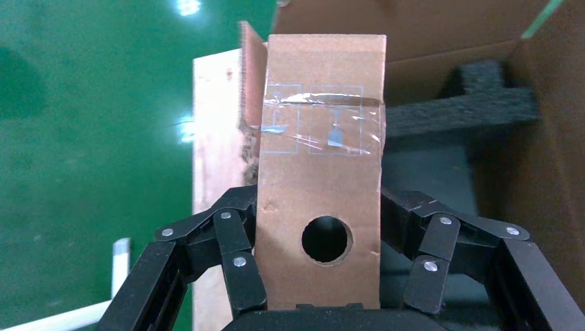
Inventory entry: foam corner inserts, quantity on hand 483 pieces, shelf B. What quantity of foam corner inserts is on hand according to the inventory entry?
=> 483 pieces
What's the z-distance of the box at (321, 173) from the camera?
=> approx. 5.1 in
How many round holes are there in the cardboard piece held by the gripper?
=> There is one round hole.
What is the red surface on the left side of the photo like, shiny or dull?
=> It's green, not red, and shiny.
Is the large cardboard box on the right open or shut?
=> Open
